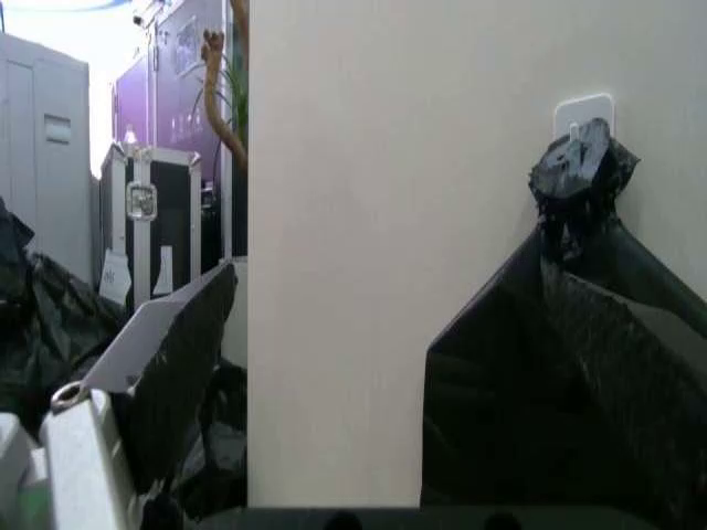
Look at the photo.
Compute the norm of the vector from point (494, 457) to point (666, 191). Measure in inches. No need to be exact.
Answer: 10 inches
camera to point (494, 457) distance pls
Measure in inches. No need to be exact.
Answer: 15 inches
Quick one: depth of point (515, 332)? Measure in inches. No need to be exact.
Answer: 15 inches
between point (666, 191) and point (289, 77) which is further from camera
Answer: point (289, 77)
distance camera point (358, 28)
Measure in inches. No need to be exact.
Answer: 21 inches
